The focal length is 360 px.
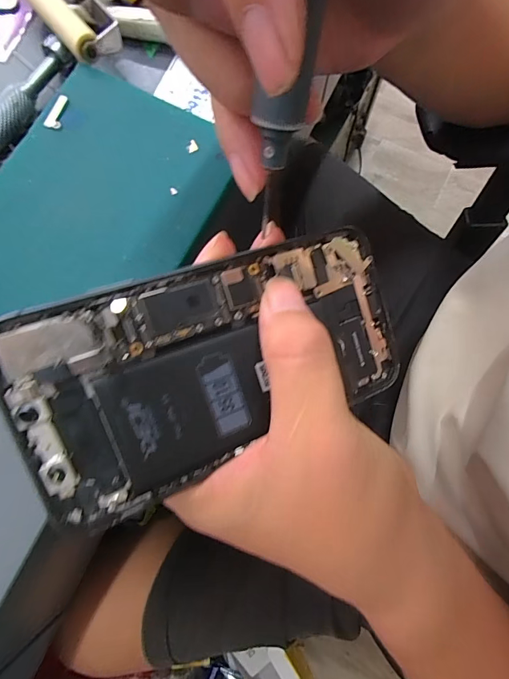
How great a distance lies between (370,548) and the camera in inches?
4.50

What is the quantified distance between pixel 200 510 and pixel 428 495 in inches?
8.98

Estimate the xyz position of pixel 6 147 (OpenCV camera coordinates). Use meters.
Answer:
(-0.142, -0.109, 0.214)

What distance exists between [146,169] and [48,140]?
5.5 centimetres

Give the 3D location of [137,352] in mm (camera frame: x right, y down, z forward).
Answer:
(-41, 5, 125)

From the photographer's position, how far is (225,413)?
134mm

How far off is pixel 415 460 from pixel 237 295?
232 millimetres

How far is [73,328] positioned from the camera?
116mm

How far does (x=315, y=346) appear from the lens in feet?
0.378

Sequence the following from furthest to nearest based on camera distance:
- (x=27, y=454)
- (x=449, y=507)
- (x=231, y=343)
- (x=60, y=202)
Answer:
(x=449, y=507) > (x=60, y=202) > (x=231, y=343) > (x=27, y=454)

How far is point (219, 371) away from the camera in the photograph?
0.135 m

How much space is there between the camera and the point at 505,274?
26.2 cm

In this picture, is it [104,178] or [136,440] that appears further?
[104,178]

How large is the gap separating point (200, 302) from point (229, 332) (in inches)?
0.62

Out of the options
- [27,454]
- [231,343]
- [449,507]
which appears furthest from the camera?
[449,507]

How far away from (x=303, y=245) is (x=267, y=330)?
47 millimetres

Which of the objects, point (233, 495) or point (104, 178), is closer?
point (233, 495)

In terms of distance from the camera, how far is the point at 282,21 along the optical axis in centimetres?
8.1

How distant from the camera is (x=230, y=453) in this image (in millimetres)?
136

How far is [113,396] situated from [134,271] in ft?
0.262

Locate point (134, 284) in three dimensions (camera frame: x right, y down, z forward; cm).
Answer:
(-4.1, -1.8, 12.3)

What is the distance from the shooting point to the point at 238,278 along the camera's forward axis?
5.45 inches
